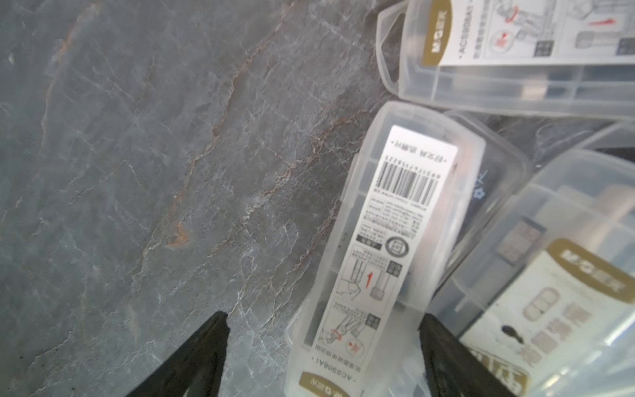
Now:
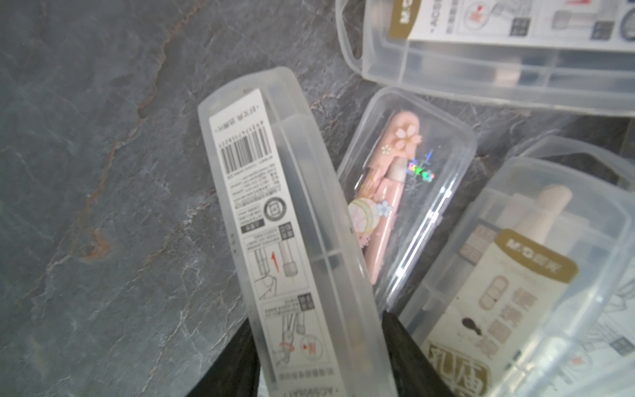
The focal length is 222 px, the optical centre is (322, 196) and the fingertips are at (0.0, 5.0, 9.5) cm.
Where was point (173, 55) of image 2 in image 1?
[239, 87]
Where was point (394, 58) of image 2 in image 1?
[427, 81]
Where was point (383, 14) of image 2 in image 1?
[417, 45]
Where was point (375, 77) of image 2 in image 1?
[410, 97]
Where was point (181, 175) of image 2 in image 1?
[242, 179]
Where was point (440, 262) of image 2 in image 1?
[473, 259]
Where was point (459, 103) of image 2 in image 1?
[487, 114]
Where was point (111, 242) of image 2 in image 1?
[189, 233]
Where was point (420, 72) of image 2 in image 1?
[451, 91]
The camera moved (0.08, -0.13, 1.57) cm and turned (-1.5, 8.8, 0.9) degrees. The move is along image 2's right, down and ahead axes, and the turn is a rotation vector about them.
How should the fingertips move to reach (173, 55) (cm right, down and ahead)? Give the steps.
Match in image 1: (239, 87)
Lens distortion: small
Corrected for the turn = (239, 87) rotated by (1.5, -8.8, -0.9) degrees = (194, 73)
Parallax in x = 194 − 173 = 21 px
Pixels from centre = 194 − 322 = -128 px
Depth = (focal length × move right − pixels from centre × move ahead) / parallax = (222 × 0.08 − (-128) × 1.57) / 21 = (17.76 − (-200.96)) / 21 = 218.72 / 21 = 10.4 cm
Right of the camera ≈ -7.0 cm
Down from the camera ≈ -6.2 cm
Offset = (right, down, depth) − fingertips = (-7.0, -6.2, 10.4) − (0.0, 5.0, 9.5) = (-7.0, -11.2, 0.9) cm
If I closed now, would that point be between the fingertips? no
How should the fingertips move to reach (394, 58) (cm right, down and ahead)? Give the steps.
Match in image 1: (427, 81)
Lens distortion: small
Corrected for the turn = (427, 81) rotated by (1.5, -8.8, -0.9) degrees = (387, 79)
Parallax in y = 79 − 58 = 21 px
Pixels from centre = 79 − 196 = -117 px
Depth = (focal length × move down − pixels from centre × move ahead) / parallax = (222 × (-0.13) − (-117) × 1.57) / 21 = (-28.86 − (-183.69)) / 21 = 154.83 / 21 = 7.4 cm
Right of the camera ≈ 2.4 cm
Down from the camera ≈ -4.3 cm
Offset = (right, down, depth) − fingertips = (2.4, -4.3, 7.4) − (0.0, 5.0, 9.5) = (2.4, -9.3, -2.1) cm
If I closed now, would that point be between the fingertips? no
